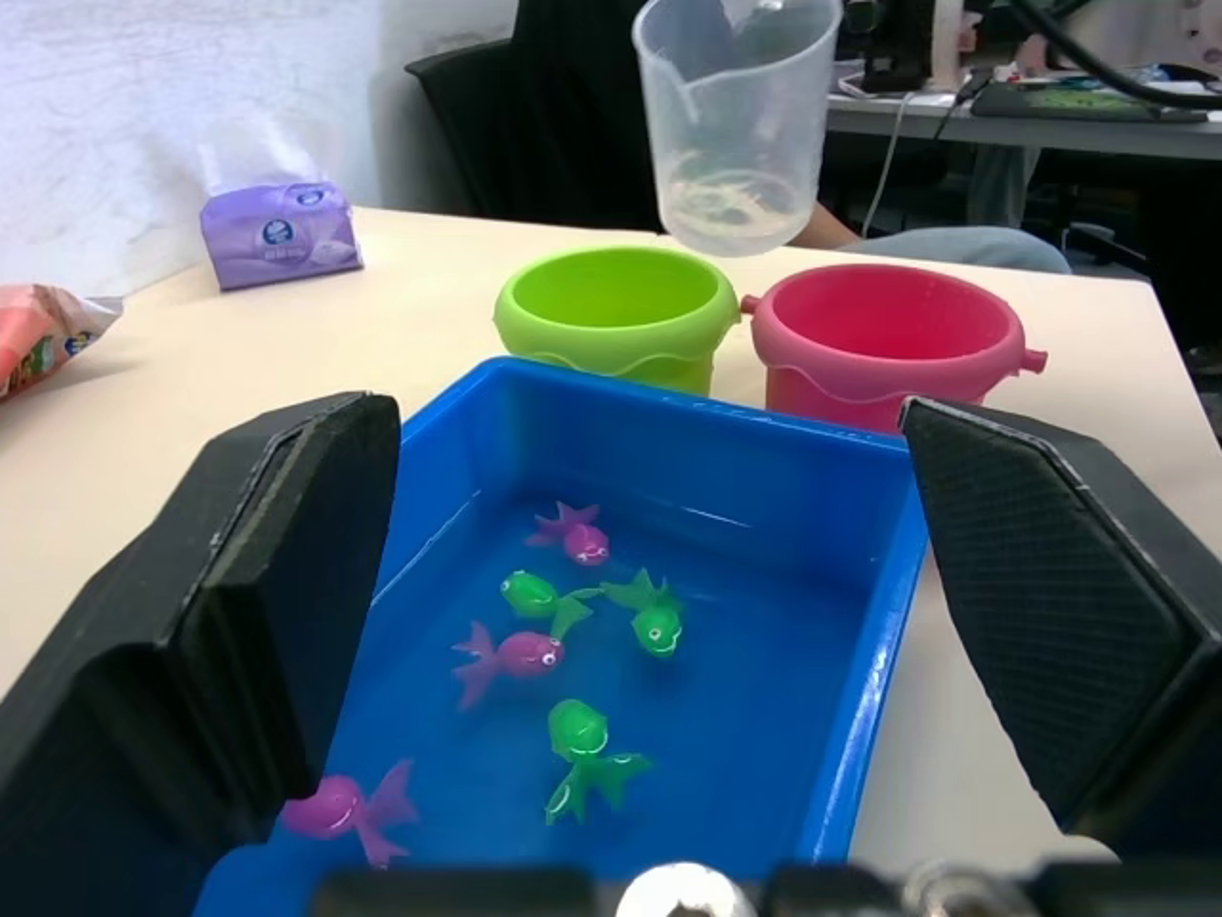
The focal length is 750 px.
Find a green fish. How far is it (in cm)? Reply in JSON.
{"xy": [531, 597], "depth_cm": 28.7}
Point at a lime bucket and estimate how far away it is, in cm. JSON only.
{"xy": [638, 287], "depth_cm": 41.9}
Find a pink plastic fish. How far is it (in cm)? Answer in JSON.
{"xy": [337, 810], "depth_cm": 21.4}
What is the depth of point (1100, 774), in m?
0.064
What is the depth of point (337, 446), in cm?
7.5
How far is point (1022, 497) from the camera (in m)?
0.073
